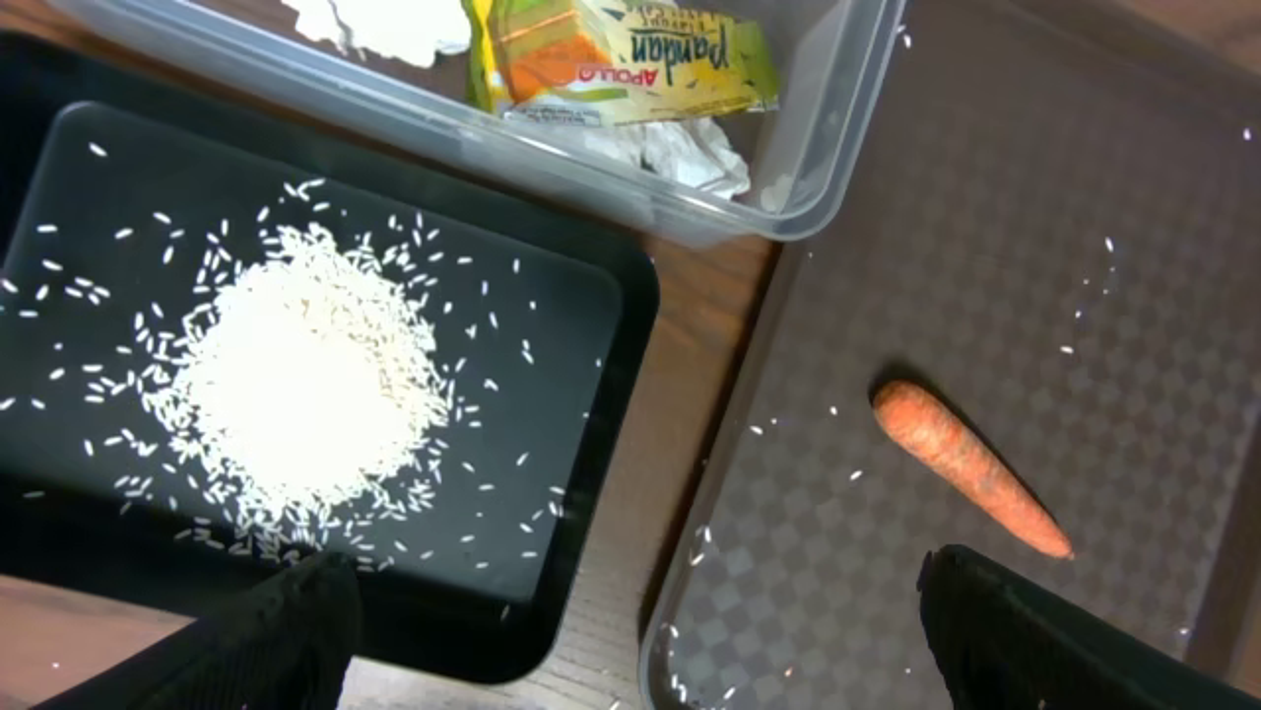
Before I pick it up, is the carrot wider than 1 centimeter? (Y/N)
Y

